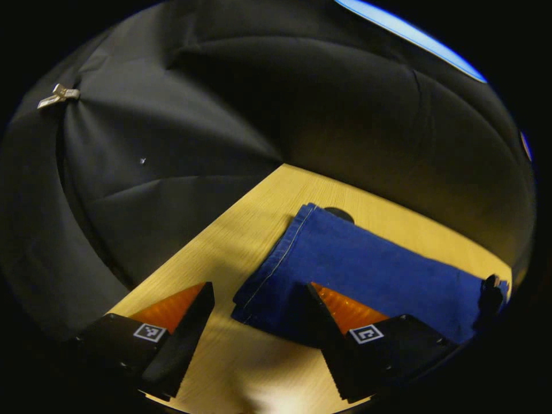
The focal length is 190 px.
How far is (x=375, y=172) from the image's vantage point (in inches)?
11.91

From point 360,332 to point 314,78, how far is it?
31.7 cm

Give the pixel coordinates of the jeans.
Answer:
[382, 270]

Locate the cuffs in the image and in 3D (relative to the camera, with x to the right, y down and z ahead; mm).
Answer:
[267, 270], at (-8, 72, 174)

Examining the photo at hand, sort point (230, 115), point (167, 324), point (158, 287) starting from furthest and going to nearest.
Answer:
point (230, 115) → point (158, 287) → point (167, 324)

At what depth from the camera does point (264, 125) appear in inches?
12.06

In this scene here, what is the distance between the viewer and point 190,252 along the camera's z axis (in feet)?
0.61

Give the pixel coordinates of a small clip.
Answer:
(59, 96)

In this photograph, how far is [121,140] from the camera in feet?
0.85

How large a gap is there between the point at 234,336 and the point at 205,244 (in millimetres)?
122

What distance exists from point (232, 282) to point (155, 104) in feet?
1.24

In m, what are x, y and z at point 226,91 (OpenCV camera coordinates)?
(-0.081, -0.234, 0.256)

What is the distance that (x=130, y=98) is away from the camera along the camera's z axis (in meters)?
0.21

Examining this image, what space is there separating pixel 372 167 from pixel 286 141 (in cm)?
16.9

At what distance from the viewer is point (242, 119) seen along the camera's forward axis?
0.30 meters

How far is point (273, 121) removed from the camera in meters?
0.29

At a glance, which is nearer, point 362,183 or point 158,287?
point 158,287

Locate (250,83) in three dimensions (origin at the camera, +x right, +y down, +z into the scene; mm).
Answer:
(-35, -232, 236)

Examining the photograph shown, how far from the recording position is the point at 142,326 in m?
0.06

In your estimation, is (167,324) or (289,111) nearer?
(167,324)
